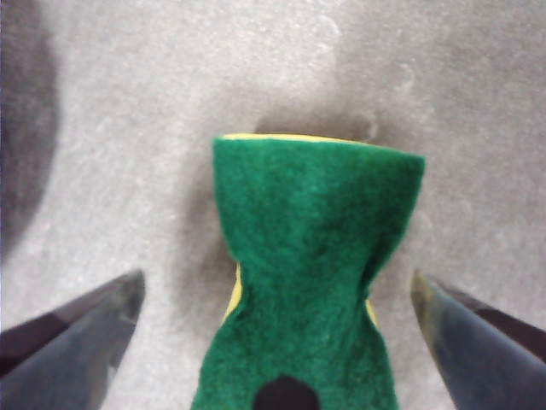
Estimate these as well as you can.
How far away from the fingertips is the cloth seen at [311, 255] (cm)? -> About 2 cm.
